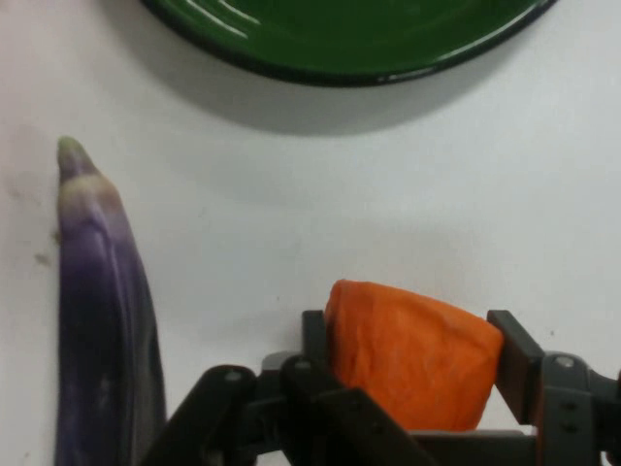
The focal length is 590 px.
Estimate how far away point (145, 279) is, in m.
0.248
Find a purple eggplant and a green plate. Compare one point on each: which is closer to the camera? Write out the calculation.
Purple eggplant: at (101, 311), depth ≈ 21.9 cm
Green plate: at (349, 40), depth ≈ 26.0 cm
Compare the depths: 21.9 < 26.0
Answer: purple eggplant
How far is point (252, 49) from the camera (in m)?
0.234
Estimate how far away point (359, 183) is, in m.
0.257
